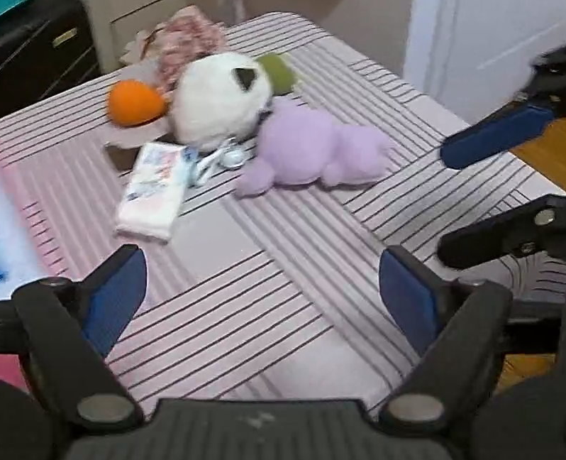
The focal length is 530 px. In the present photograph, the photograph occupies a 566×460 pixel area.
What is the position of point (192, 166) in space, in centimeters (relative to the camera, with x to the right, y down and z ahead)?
(-6.8, -4.7, 39.3)

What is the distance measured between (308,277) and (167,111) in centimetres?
21.1

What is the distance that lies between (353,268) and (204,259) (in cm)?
10.2

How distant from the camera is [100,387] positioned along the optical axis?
68 millimetres

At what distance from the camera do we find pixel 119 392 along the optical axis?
0.067m

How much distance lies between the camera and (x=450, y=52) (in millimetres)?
1099

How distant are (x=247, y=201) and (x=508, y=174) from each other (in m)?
0.217

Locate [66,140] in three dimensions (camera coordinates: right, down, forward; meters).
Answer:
(-0.192, -0.074, 0.437)

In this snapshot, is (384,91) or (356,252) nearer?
(356,252)

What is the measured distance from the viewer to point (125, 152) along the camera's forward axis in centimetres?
42.3

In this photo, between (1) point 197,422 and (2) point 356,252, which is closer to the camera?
(1) point 197,422

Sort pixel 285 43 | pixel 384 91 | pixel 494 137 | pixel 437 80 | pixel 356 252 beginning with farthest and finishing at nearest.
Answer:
pixel 437 80, pixel 285 43, pixel 384 91, pixel 356 252, pixel 494 137

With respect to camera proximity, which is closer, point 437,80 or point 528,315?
point 528,315

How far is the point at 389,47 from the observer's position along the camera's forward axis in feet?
3.391

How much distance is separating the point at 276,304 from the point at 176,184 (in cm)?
11.4

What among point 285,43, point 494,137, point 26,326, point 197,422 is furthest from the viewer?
point 285,43

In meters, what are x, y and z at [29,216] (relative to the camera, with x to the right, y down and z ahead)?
(-0.197, -0.004, 0.382)

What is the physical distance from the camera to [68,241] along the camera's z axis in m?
0.368

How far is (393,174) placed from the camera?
417 millimetres

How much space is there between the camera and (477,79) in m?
1.251

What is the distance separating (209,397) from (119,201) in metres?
0.175

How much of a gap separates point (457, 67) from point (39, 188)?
3.380 feet

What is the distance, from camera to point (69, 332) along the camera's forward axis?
84 mm
